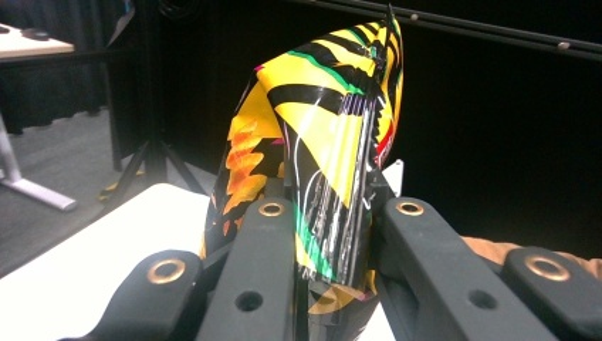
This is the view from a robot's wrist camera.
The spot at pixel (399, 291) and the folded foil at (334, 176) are 3.3 cm apart.
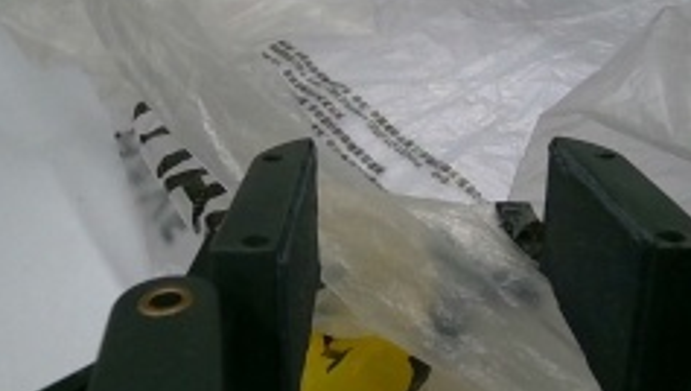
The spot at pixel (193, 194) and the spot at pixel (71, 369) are 5.8 cm apart.
